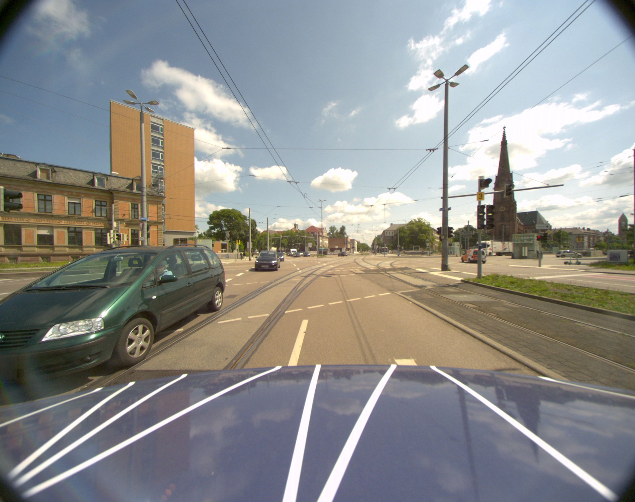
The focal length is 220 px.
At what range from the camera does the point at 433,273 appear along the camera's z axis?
16343 mm

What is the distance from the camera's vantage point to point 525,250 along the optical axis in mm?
39428

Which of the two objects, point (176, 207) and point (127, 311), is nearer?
point (127, 311)

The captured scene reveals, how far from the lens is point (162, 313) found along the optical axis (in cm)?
370

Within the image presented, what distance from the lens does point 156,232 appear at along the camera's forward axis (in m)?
36.9

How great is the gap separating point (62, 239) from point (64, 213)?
3.54 meters

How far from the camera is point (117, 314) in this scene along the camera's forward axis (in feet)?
9.74

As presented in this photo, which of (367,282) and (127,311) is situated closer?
(127,311)

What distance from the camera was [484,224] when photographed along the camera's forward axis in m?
9.67

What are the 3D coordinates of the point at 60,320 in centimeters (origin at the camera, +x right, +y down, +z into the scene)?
(-313, 81, 270)

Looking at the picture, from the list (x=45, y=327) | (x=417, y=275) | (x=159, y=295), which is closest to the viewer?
(x=45, y=327)

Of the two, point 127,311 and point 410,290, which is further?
point 410,290

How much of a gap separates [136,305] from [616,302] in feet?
38.9

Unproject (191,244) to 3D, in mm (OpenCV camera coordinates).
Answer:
(-39064, -2772, 68635)

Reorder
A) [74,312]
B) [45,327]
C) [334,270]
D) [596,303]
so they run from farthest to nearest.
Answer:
[334,270] > [596,303] > [74,312] > [45,327]

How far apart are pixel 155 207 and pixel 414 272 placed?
4041cm

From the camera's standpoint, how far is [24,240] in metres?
28.2

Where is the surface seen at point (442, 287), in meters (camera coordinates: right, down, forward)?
(5.74, 1.57, 10.32)

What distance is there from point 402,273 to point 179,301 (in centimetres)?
1573

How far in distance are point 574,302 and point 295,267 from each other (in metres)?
18.5

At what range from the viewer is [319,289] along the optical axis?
9816 millimetres

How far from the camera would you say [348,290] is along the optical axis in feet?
31.8

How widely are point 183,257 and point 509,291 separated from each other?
10.8m
